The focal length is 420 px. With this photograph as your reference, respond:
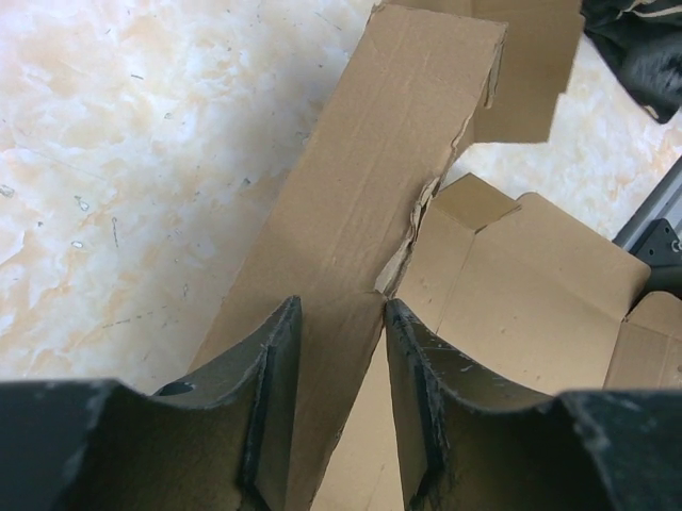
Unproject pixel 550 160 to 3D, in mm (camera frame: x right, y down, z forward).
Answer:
(205, -97, 416)

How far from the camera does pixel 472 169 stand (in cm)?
37.5

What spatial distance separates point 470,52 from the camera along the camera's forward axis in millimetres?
173

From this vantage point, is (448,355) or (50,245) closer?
(448,355)

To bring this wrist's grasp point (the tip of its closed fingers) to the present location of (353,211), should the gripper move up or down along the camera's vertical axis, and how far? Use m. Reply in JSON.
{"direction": "up", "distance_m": 0.036}

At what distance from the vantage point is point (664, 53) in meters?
0.451

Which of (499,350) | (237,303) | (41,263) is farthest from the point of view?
(499,350)

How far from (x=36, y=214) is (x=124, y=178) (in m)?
0.053

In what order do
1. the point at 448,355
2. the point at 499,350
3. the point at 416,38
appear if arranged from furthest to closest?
the point at 499,350
the point at 416,38
the point at 448,355

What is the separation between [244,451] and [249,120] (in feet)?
0.891

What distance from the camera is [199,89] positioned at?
0.286 metres

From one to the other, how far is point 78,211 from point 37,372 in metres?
0.097

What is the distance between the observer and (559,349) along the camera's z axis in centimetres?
37.9

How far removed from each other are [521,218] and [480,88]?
0.216 meters

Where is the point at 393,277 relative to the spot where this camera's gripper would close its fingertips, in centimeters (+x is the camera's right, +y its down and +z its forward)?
(1.6, -1.1, 0.4)

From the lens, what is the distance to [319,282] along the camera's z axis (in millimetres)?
155

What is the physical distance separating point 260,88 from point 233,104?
0.95 inches

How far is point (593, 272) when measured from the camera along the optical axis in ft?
1.252

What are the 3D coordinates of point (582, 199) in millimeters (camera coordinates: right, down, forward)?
(246, -59, 431)

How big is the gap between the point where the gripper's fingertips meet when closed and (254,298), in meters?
0.037

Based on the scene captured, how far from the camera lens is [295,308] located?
5.27 inches

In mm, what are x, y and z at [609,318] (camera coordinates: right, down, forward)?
(255, 61, 400)

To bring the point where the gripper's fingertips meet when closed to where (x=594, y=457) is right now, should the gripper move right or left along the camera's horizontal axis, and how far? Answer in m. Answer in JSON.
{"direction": "right", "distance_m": 0.017}

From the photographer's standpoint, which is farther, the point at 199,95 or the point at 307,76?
the point at 307,76

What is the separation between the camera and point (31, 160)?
0.245 meters

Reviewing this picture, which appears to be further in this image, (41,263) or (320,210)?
(41,263)

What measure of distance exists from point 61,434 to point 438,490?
6.0 cm
